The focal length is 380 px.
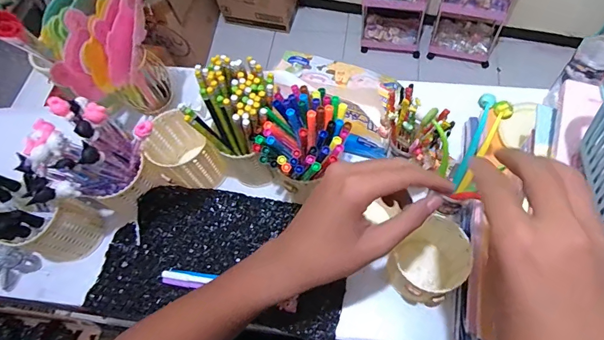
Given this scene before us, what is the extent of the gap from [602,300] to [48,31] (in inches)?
23.02

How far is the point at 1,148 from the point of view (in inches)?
22.52

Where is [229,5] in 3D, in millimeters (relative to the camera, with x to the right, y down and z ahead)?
(-360, -837, 1988)

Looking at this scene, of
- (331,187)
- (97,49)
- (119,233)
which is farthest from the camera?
(119,233)

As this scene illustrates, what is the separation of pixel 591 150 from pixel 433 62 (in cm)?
175.9

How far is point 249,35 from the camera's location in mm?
2083

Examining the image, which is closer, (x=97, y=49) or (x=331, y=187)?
(x=331, y=187)

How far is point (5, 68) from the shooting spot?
609 millimetres

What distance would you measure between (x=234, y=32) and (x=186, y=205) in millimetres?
1794

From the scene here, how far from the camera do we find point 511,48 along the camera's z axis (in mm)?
1792

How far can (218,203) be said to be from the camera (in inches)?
21.69

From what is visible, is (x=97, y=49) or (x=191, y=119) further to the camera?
(x=97, y=49)

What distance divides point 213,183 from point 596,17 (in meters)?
1.90

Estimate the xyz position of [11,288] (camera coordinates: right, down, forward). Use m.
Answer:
(-0.382, 0.157, 0.534)

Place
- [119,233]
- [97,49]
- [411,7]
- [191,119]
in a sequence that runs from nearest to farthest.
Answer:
[191,119] → [97,49] → [119,233] → [411,7]

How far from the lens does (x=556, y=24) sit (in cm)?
172.3

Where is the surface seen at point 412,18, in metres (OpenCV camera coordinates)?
(0.553, -0.753, 1.864)

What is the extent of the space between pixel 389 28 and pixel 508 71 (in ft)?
2.07

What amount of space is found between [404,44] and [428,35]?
0.12 meters

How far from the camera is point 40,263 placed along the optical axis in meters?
0.56

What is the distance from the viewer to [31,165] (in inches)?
17.02

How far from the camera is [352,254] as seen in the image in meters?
0.30

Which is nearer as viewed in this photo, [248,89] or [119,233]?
[248,89]
